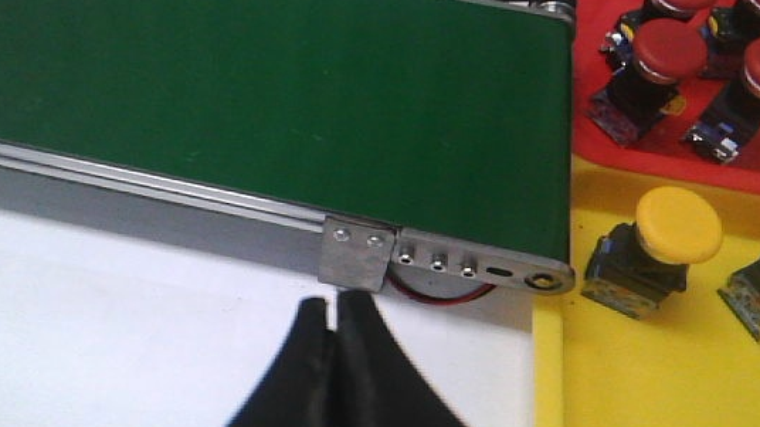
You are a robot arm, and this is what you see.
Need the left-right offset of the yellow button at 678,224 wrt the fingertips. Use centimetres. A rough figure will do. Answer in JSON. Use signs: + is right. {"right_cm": 15}
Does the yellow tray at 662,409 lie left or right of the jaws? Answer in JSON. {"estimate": "right"}
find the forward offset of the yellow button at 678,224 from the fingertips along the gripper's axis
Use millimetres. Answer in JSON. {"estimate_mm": 184}
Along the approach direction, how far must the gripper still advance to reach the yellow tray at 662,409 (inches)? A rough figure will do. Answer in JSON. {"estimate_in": 7}
